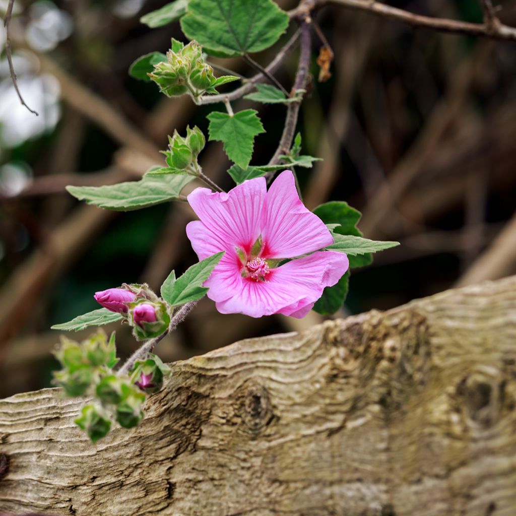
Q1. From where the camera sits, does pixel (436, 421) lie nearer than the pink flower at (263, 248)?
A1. yes

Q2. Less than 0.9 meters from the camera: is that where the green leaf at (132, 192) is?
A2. yes

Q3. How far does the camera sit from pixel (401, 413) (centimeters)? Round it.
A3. The depth is 32 centimeters.

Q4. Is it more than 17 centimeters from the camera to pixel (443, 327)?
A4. yes

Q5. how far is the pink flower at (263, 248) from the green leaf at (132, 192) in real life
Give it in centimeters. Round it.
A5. Around 6 centimeters.

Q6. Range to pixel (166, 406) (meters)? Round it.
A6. It's 0.36 meters away.

